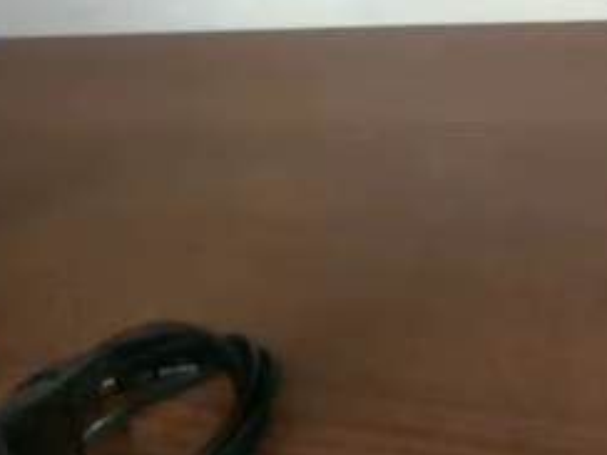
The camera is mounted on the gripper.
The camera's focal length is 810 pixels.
[request] How much distance lies between pixel (329, 389) and pixel (526, 187), point to point in inches?
[reply] 7.0
[request] How much distance lies between pixel (354, 28) and pixel (431, 83), point to point in inches?
[reply] 5.2
[request] How much distance lies between pixel (202, 185) and pixel (46, 80), point to point in inches?
[reply] 10.3
[request] depth of pixel (202, 185)
(in inches)
[reply] 22.6
[request] Estimate depth: pixel (329, 389). (in inches)
[reply] 16.0
[request] Work out whether pixel (354, 28) or pixel (431, 83) is the more distant one.
[reply] pixel (354, 28)
[request] What's the z-distance of pixel (220, 401) from the camera in inches?
[reply] 16.5
[request] Can you tell how far pixel (526, 187) is from the camera in inches?
[reply] 19.1
